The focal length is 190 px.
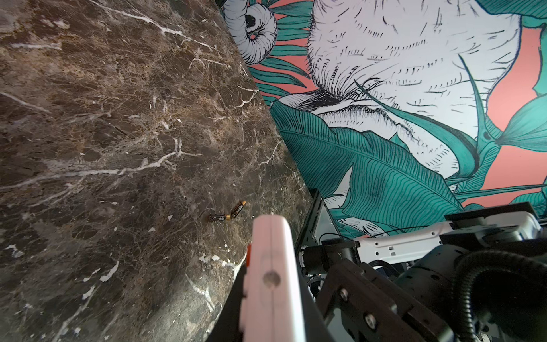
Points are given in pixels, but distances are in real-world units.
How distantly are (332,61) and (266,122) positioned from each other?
10.59 inches

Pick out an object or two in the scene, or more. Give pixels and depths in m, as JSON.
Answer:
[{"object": "batteries", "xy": [218, 218], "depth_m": 0.344}]

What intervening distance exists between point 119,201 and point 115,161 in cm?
5.0

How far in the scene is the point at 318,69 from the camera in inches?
24.34

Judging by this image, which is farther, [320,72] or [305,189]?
[305,189]

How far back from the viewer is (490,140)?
20.01 inches

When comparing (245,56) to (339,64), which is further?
(245,56)

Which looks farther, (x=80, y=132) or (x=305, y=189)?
(x=305, y=189)

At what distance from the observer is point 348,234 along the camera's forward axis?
0.791 metres

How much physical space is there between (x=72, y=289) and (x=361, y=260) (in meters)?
0.461

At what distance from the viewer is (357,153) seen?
659 millimetres

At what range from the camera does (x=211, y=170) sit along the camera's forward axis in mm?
374

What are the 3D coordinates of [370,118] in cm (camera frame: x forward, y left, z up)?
(60.5, -32.5, 13.7)

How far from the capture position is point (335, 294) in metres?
0.141

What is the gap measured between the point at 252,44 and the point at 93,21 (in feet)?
1.598

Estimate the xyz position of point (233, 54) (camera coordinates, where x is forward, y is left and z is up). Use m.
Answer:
(0.586, 0.105, 0.315)

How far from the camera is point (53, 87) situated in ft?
0.737

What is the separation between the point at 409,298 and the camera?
13.1 centimetres
